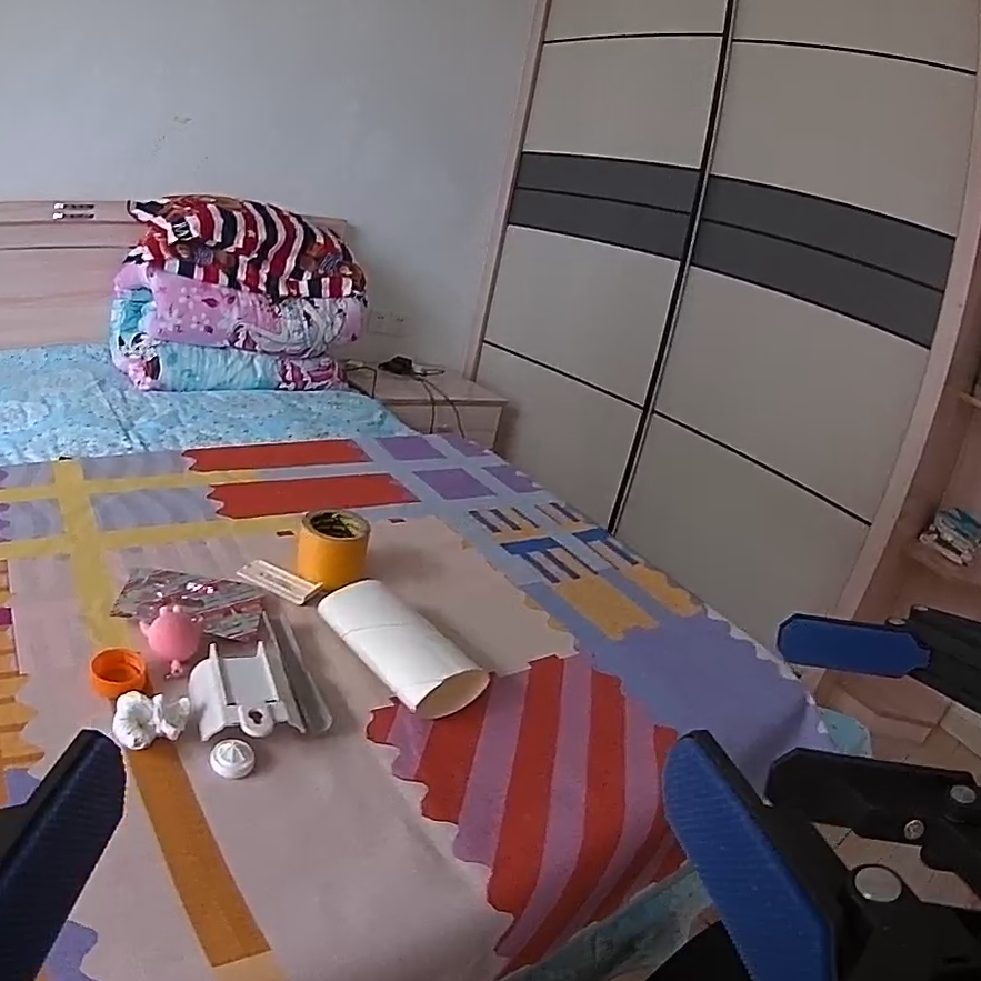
Of the orange cap at <119, 672> or the white paper roll at <406, 648>, which one would someone be wrong to call the one on the right in this photo?
the orange cap
Tapping the pink toy on its left side as the camera sees it: will that move the pink toy away from the orange tape roll at <333, 548>?
no
Making a two-panel strip of the pink toy and the white paper roll at <406, 648> arranged as they are in the photo, which panel goes on the left, the pink toy or the white paper roll at <406, 648>?
the pink toy
To get the orange cap at <119, 672> out of the picture by the shortest sideways route, do I slide it right or left?
left
